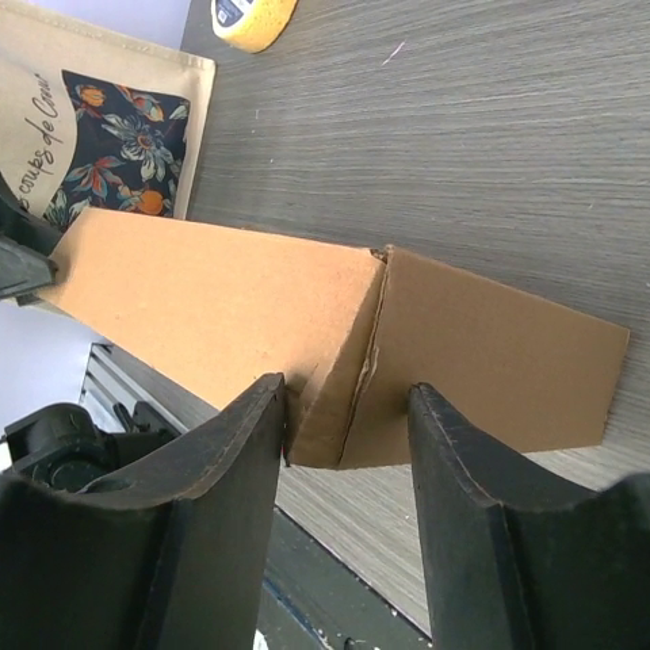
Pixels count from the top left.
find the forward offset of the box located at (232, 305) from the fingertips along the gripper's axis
3.4 cm
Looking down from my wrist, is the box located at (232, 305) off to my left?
yes
